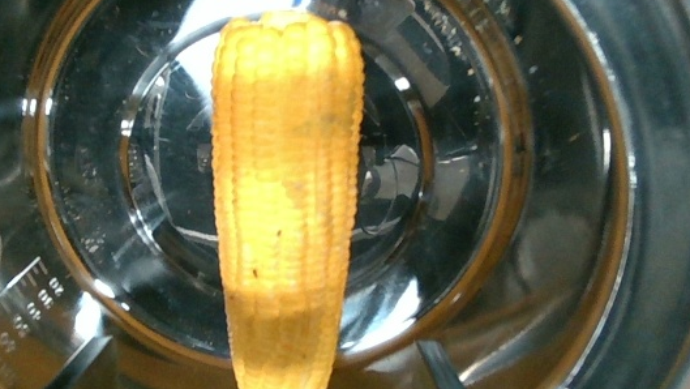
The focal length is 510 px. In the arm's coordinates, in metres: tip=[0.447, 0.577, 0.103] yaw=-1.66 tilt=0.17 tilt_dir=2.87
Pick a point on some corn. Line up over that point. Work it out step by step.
Corn: at (285, 260)
Where the gripper would land: (272, 331)
Error right in the image ≈ 0.005 m
Error up in the image ≈ 0.029 m
Image right, in the arm's axes = (cos(yaw), sin(yaw)) = (cos(-1.66), sin(-1.66)) = (-0.089, -0.996)
Image up, in the arm's axes = (-sin(yaw), cos(yaw)) = (0.996, -0.089)
Move = error right * image right + error up * image up = 0.005 * (-0.089, -0.996) + 0.029 * (0.996, -0.089) = (0.028, -0.008) m
Goal = tip + move = (0.447, 0.577) + (0.028, -0.008) = (0.475, 0.569) m
Length of the move = sqrt(0.028^2 + (-0.008)^2) = 0.029 m
Lined up already (within 0.02 m)? 0.029 >= 0.02, so no
